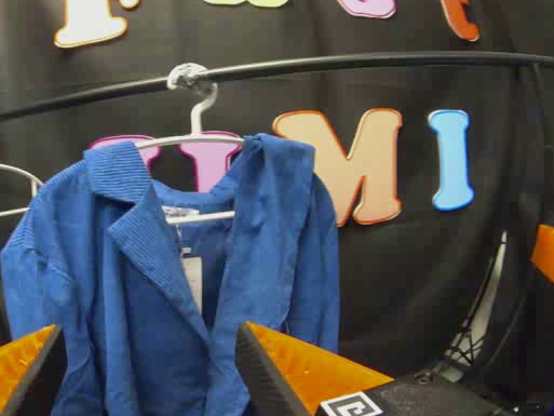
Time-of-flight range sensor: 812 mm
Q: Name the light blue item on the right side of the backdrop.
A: It is a decorative letter I.
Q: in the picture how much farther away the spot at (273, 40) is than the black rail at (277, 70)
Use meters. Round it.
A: 0.34 metres
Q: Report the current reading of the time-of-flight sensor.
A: 812 mm
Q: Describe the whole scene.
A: A blue ribbed jacket or shirt hangs on a white hanger from a dark, curved rail. Behind it is a black backdrop decorated with colourful letters. Orange and black gripper fingers reach in from the bottom of the view.
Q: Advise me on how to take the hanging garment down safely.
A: Support the hanger near its hook and lift it up off the rail, taking care not to pull on the fabric.
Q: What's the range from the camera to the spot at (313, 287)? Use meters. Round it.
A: 0.41 metres
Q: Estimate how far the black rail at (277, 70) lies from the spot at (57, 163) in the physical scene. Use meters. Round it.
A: 0.54 metres
